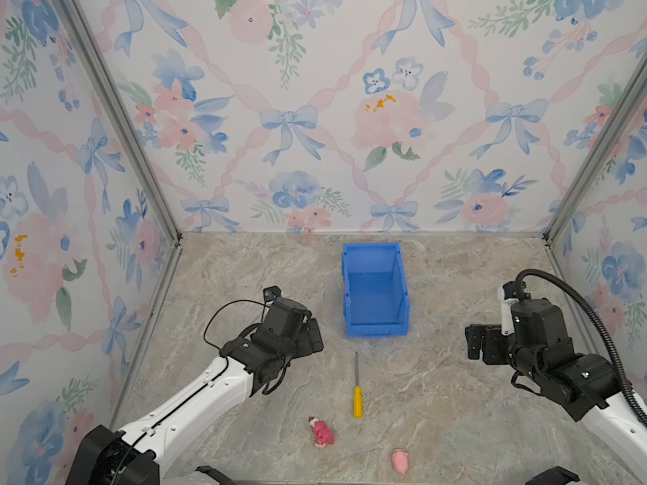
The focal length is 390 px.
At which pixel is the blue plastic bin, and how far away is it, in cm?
(365, 273), 112.7 cm
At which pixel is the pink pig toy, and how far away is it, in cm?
(400, 458), 80.8 cm
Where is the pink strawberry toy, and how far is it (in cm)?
(322, 436), 81.8 cm
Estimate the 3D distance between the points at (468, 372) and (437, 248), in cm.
40.2
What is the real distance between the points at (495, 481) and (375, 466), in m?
0.242
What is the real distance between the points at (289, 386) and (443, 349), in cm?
38.8
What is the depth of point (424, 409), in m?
0.892
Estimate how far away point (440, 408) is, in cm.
89.3
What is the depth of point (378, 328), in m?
0.958
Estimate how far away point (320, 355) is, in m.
0.971
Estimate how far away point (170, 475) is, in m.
0.804
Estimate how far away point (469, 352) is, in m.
0.715
